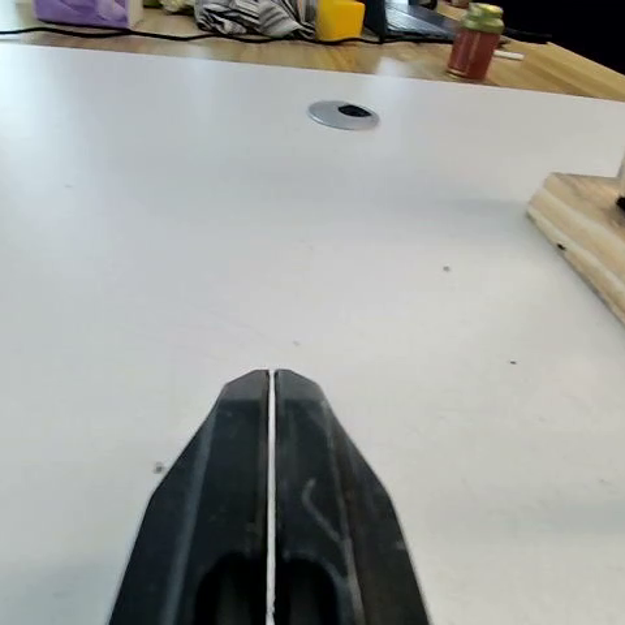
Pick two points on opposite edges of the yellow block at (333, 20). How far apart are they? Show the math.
True size ≈ 6.6 cm
Edge pixels: (317, 20), (362, 20)
Size in pixels = 362 − 317 = 45 px
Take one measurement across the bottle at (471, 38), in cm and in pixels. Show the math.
True size ≈ 4.9 cm
Edge pixels: (457, 33), (495, 48)
Size in pixels = √((495 − 457)² + (48 − 33)²) = 41 px
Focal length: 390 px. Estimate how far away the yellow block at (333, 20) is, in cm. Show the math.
Distance = focal length × true size ÷ size in pixels = 390 × 6.6 ÷ 45 = 57.2 cm
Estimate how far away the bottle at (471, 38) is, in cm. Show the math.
Distance = focal length × true size ÷ size in pixels = 390 × 4.9 ÷ 41 = 46.6 cm
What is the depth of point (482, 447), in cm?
13.4
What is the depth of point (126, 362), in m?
0.146
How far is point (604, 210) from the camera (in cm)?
20.4
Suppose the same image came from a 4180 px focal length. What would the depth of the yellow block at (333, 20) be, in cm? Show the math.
Distance = focal length × true size ÷ size in pixels = 4180 × 6.6 ÷ 45 = 613.1 cm
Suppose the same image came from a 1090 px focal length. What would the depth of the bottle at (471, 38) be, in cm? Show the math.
Distance = focal length × true size ÷ size in pixels = 1090 × 4.9 ÷ 41 = 130.3 cm
